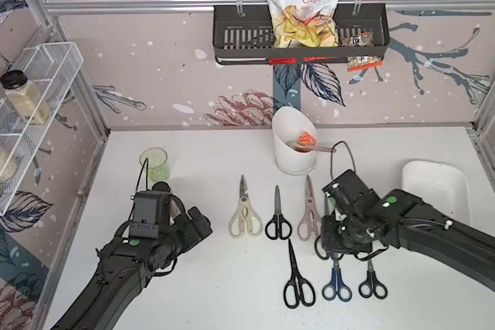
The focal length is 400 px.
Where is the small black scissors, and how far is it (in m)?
(279, 228), 1.002 m
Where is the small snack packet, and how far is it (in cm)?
(355, 63), 91.1 cm
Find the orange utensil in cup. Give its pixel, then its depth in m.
(306, 142), 1.096 m
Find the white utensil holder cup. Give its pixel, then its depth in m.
(295, 138), 1.129 m
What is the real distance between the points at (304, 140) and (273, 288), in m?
0.404
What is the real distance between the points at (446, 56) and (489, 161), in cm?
35.0
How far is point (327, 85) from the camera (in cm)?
119.8
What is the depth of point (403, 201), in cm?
61.4
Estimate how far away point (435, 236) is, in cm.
54.5
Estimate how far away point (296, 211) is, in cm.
103.9
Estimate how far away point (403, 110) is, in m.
1.248
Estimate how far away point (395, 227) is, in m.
0.584
